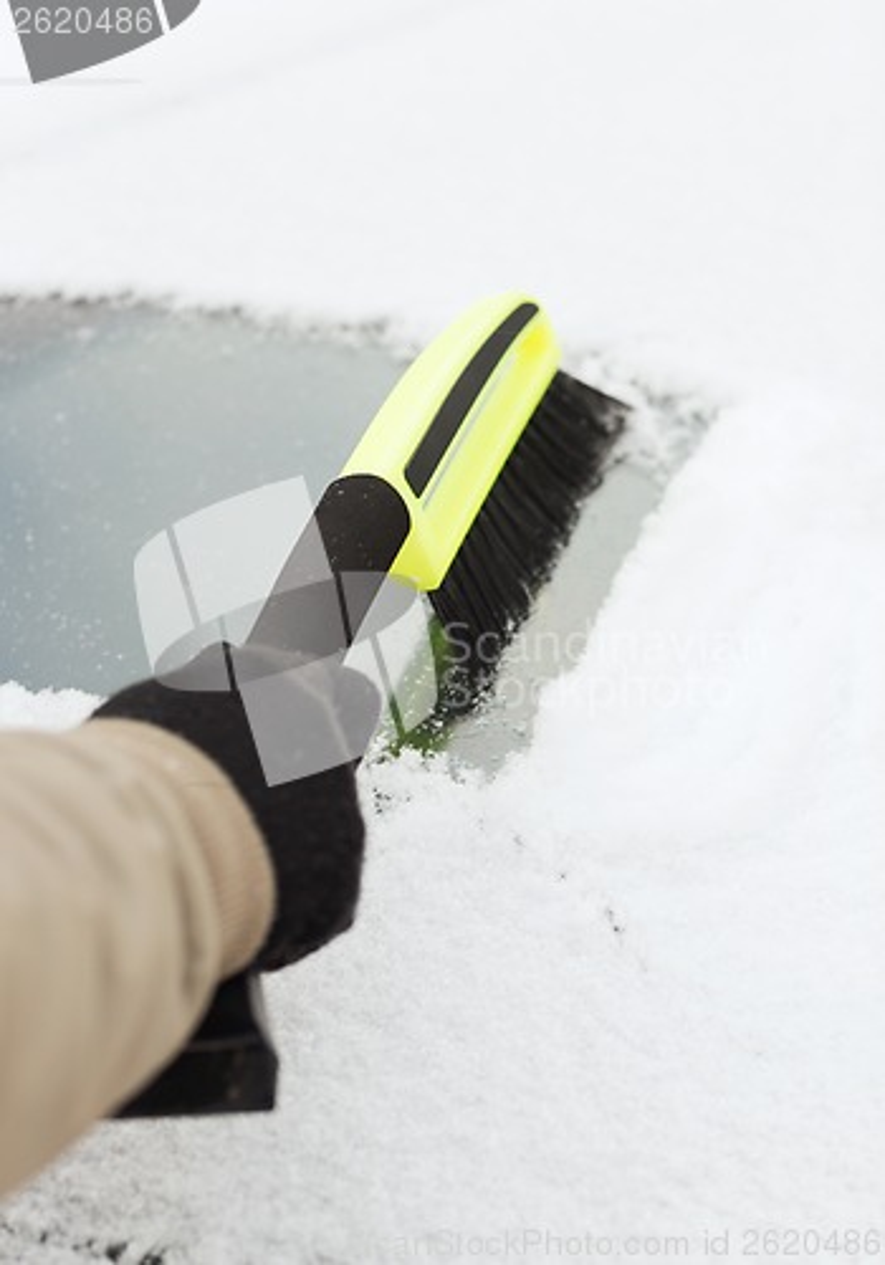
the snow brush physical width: 11.4 cm.
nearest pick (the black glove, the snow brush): The black glove.
